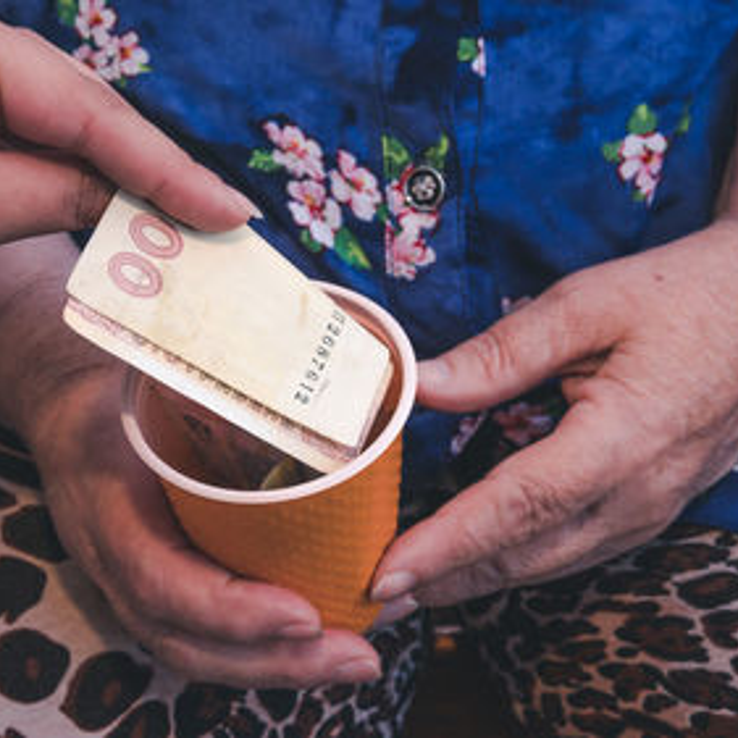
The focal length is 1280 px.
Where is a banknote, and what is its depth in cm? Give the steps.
Pixel: (229, 332)
Edges: (87, 245), (374, 416)
Size in the image = sqrt((374 - 87)^2 + (416 - 245)^2) = 334 px
Actual size: about 8.4 cm
Depth = focal length * actual size / size in the image = 1280 * 8.4 / 334 = 32.2 cm
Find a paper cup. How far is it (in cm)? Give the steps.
Pixel: (295, 516)
Edges: (127, 437), (395, 518)
Size in the image = sqrt((395 - 127)^2 + (518 - 437)^2) = 280 px
Actual size: about 7.7 cm
Depth = focal length * actual size / size in the image = 1280 * 7.7 / 280 = 35.2 cm
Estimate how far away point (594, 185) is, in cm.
43.2
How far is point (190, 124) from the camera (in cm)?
42.0
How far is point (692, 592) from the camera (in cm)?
42.7
